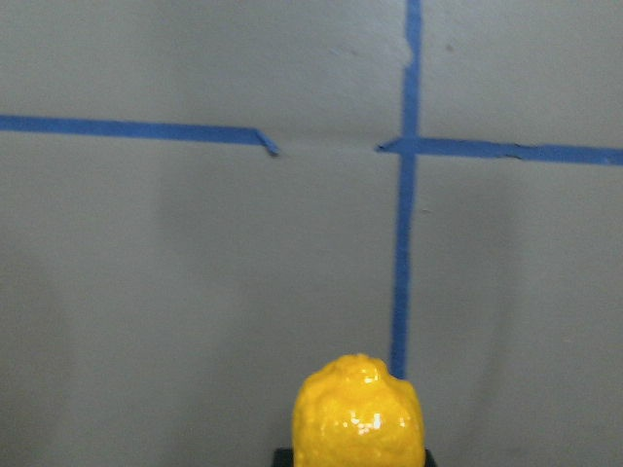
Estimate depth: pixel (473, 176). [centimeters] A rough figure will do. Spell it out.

twenty-six centimetres

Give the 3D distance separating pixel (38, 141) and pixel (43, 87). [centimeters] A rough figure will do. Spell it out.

three centimetres

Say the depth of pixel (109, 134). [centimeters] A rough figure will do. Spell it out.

twenty-seven centimetres

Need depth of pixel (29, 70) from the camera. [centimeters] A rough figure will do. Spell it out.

twenty-eight centimetres

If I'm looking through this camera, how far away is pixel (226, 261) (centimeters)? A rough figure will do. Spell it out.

twenty-seven centimetres

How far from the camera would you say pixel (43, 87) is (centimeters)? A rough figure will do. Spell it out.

twenty-eight centimetres

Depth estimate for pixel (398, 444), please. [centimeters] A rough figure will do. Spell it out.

thirteen centimetres

